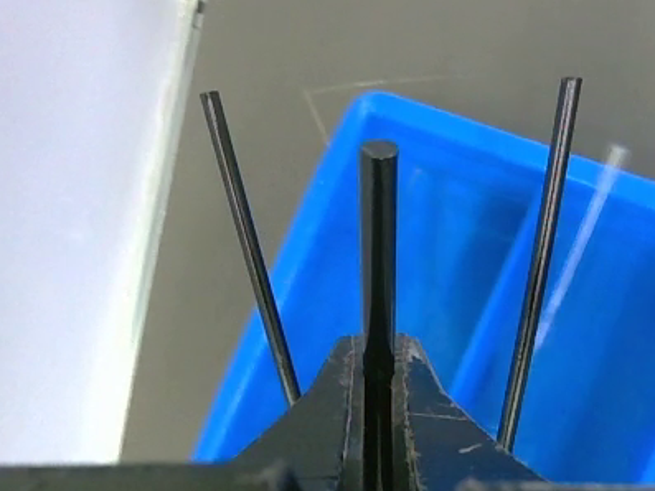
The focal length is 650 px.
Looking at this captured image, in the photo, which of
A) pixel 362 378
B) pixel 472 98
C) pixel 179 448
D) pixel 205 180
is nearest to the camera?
pixel 362 378

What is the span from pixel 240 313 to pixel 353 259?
9.3 centimetres

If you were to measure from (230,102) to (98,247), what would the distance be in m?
0.130

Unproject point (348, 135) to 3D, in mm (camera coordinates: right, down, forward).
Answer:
(10, -49, 293)

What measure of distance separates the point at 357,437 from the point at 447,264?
0.865 feet

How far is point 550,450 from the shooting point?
1.002ft

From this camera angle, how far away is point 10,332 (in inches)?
15.36

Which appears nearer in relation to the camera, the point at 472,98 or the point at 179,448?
the point at 472,98

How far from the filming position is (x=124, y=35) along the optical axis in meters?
0.448

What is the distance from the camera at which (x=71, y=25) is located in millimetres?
409

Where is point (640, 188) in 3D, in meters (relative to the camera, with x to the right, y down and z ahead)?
(0.119, -0.022, 0.236)

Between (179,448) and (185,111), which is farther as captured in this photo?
(185,111)

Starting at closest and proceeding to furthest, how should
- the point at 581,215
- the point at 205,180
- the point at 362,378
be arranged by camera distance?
1. the point at 362,378
2. the point at 581,215
3. the point at 205,180

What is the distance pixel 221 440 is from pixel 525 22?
27.5 cm

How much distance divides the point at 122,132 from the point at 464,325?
0.269 m

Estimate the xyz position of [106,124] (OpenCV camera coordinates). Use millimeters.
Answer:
(-145, -80, 440)

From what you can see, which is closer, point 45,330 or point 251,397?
point 251,397

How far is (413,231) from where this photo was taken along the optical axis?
13.96 inches

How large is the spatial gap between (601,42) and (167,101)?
28.9cm

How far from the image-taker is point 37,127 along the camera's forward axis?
0.394m

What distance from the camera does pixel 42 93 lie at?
1.295ft

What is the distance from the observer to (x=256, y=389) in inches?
11.77

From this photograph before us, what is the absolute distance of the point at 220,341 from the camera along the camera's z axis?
0.395 m
